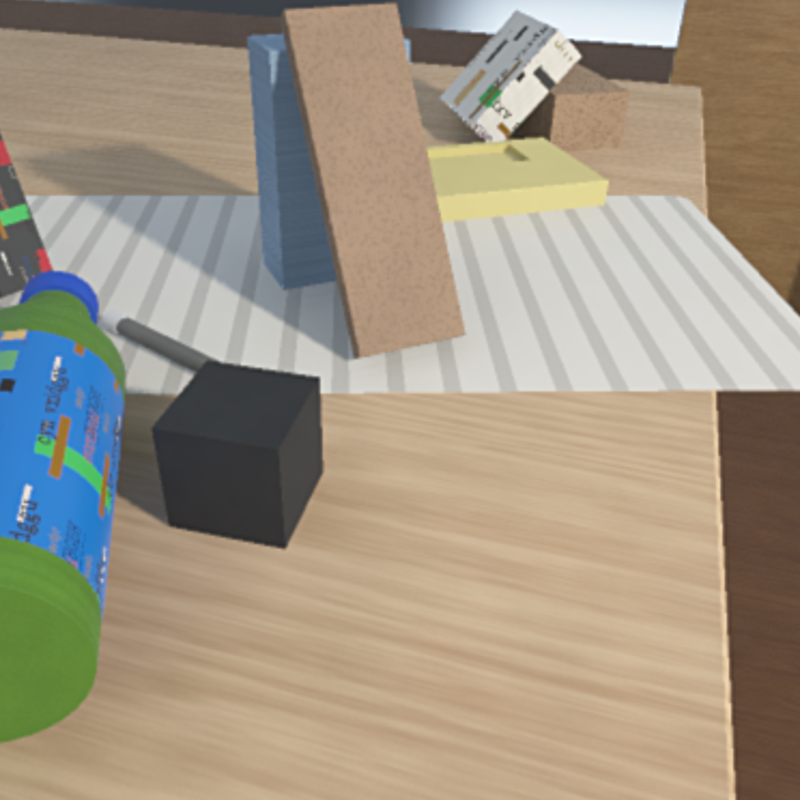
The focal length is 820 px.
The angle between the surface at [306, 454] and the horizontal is 90°.
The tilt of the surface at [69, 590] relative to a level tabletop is 61°.
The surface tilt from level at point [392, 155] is 56°.
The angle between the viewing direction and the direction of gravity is 56°.
